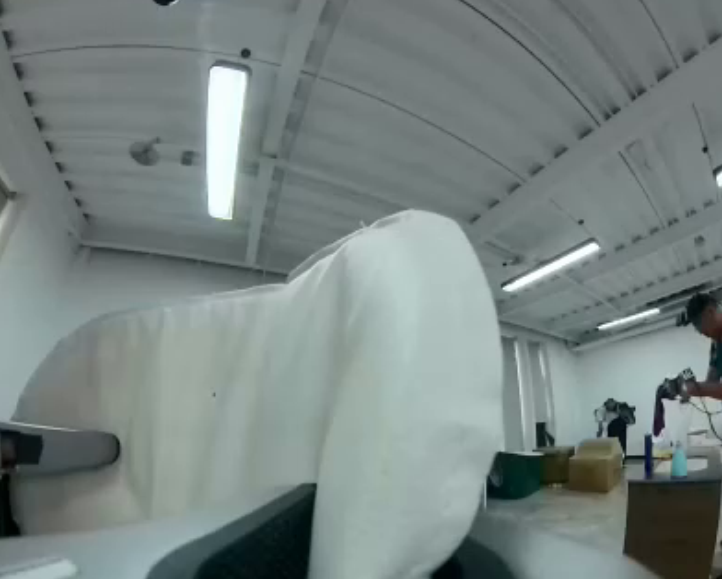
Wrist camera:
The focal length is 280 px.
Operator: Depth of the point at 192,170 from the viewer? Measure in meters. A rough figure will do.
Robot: 2.0
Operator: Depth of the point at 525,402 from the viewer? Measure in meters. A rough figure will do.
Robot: 4.2
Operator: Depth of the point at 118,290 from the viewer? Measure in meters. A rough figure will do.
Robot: 2.3
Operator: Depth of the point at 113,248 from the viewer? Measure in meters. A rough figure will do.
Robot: 2.3
